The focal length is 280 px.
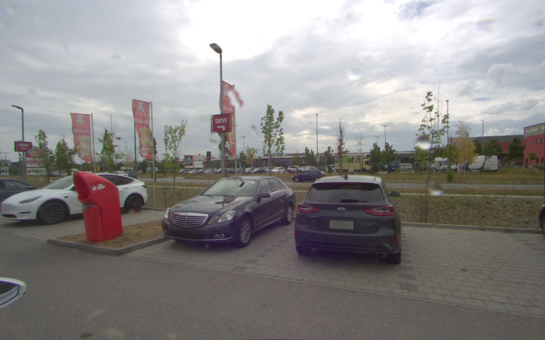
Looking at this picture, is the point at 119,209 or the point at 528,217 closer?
the point at 119,209

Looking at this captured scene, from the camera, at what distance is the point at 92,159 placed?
23796 millimetres

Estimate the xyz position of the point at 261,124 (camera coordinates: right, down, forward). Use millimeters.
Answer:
(-583, -2456, 13991)

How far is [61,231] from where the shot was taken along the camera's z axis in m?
7.63

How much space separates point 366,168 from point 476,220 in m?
35.5

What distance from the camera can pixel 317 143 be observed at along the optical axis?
50.4m

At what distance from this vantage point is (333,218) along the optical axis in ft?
14.3

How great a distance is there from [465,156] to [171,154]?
35.6 m

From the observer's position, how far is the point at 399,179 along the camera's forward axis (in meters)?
36.9

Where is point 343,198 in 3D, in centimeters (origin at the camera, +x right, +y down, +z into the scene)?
(112, 36, 440)

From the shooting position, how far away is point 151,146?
20.0 m

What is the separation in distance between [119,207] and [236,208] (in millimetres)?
2822

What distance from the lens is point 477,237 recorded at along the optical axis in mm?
6597

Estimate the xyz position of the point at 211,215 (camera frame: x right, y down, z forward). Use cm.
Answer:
(-120, 75, 540)

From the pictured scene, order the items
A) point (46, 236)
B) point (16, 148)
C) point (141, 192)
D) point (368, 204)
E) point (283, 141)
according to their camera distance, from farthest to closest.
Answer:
point (16, 148) > point (283, 141) > point (141, 192) > point (46, 236) > point (368, 204)

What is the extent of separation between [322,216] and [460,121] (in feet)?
129

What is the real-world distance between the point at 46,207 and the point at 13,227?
0.92 metres

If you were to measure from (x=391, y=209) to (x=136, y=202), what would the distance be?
10487 millimetres

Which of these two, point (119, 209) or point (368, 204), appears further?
point (119, 209)

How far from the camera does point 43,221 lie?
873 cm

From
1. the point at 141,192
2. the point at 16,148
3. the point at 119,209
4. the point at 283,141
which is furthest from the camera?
the point at 16,148

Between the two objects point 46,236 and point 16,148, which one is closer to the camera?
point 46,236

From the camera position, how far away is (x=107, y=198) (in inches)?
240
